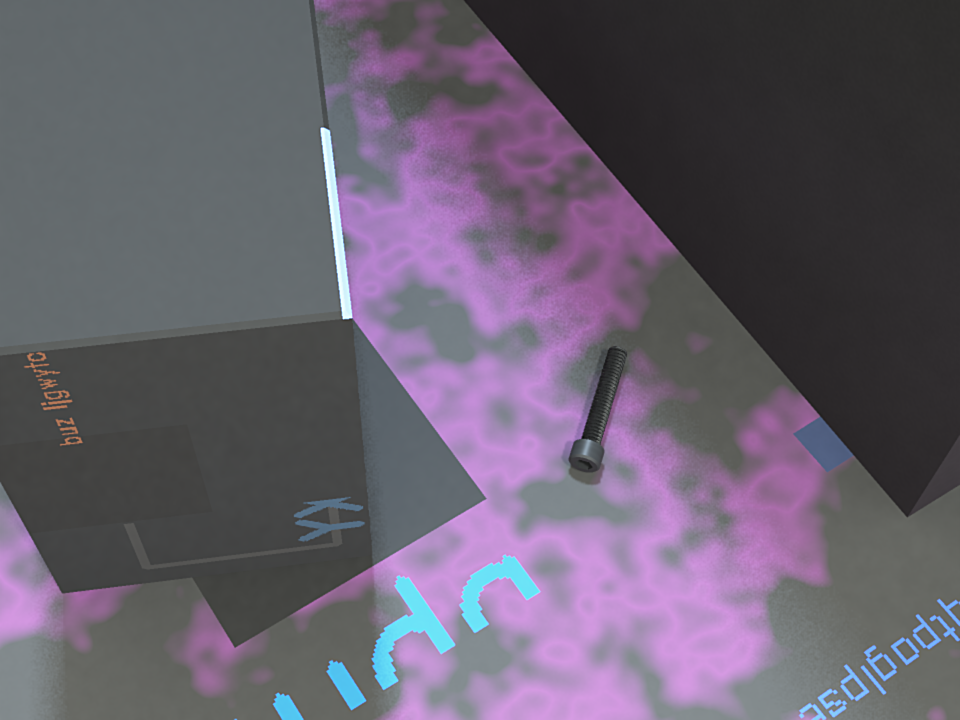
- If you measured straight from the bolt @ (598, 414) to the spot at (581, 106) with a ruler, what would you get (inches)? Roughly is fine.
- roughly 3 inches
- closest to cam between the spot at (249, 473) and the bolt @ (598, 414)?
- The spot at (249, 473), it seems.
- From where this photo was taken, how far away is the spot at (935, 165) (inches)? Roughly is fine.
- Roughly 9 inches from the viewpoint.
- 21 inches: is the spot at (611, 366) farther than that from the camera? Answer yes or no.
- no
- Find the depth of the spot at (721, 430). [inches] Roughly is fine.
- Depth: 11 inches.
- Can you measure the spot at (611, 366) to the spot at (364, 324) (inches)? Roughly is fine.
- About 2 inches, straight-line.
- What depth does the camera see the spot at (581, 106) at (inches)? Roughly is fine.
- I'd say 12 inches.
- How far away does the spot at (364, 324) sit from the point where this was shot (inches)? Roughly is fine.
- About 11 inches from the camera.
